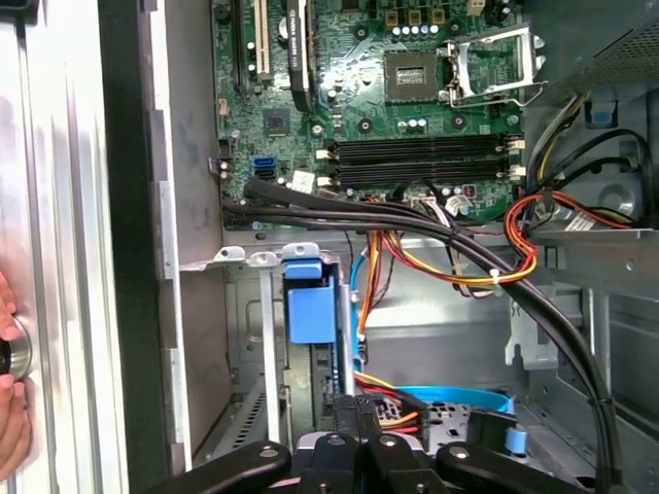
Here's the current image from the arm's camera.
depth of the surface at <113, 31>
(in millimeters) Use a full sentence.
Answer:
The image puts the surface at <113, 31> at a depth of 175 mm.
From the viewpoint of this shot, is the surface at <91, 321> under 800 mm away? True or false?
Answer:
true
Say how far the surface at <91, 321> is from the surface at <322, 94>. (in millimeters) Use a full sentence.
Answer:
The Euclidean distance from the surface at <91, 321> to the surface at <322, 94> measures 281 mm.
